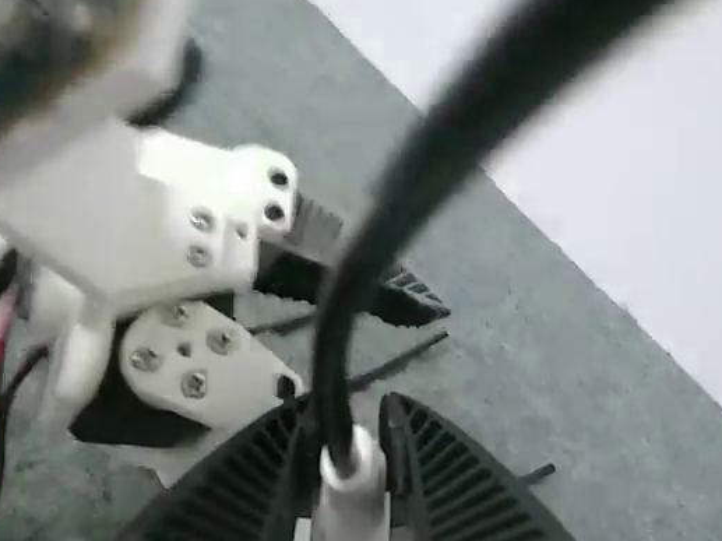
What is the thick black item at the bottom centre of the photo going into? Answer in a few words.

A white cylindrical piece

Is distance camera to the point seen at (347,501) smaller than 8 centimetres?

nope

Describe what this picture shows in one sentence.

A close-up view from a gripper shows its black ridged fingers around a white cylindrical piece with a black cable, beside white robot parts with screws on a mottled grey surface.

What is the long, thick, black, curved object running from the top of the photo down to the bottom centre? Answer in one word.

Cable

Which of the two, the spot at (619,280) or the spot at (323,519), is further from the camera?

the spot at (619,280)

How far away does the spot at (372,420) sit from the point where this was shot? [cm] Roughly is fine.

33 centimetres

